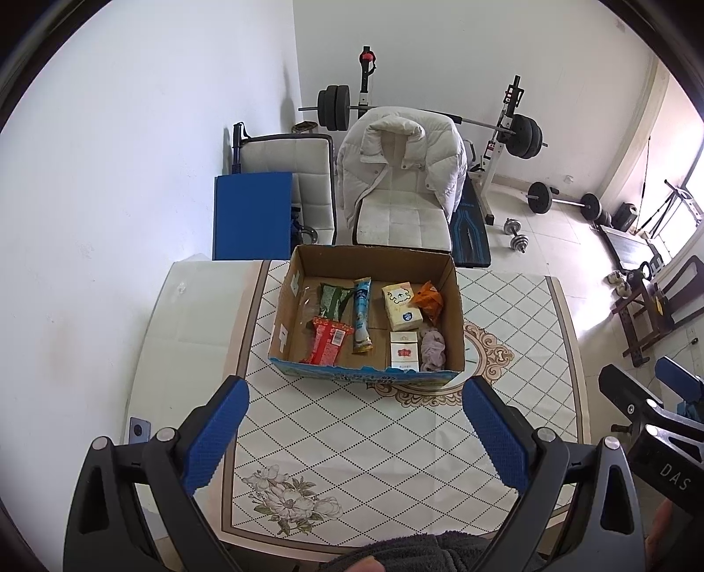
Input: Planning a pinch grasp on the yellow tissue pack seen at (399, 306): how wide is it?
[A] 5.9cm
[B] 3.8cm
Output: [A]
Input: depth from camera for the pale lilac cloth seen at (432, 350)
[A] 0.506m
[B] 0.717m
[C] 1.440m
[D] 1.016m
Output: [A]
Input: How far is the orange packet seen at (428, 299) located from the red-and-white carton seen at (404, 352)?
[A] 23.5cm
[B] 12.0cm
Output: [B]
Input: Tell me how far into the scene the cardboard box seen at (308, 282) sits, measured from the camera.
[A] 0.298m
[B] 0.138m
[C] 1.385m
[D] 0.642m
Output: [D]
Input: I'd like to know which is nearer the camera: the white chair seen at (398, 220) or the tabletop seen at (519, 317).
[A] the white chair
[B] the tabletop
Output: [B]
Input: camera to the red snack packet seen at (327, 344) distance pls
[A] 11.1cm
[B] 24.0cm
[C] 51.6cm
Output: [C]
